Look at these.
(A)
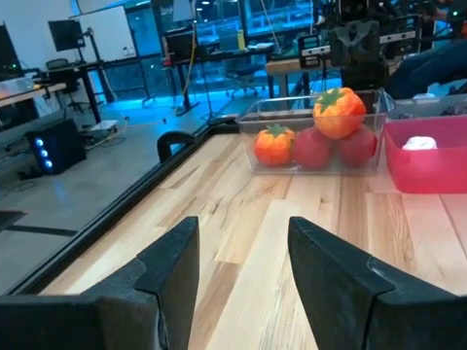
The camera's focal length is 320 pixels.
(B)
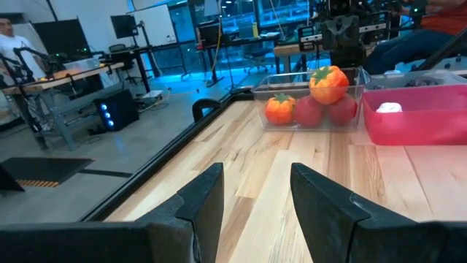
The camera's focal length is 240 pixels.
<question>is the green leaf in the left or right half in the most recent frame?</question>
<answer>Right.</answer>
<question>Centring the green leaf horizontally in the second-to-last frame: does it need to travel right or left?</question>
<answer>Left.</answer>
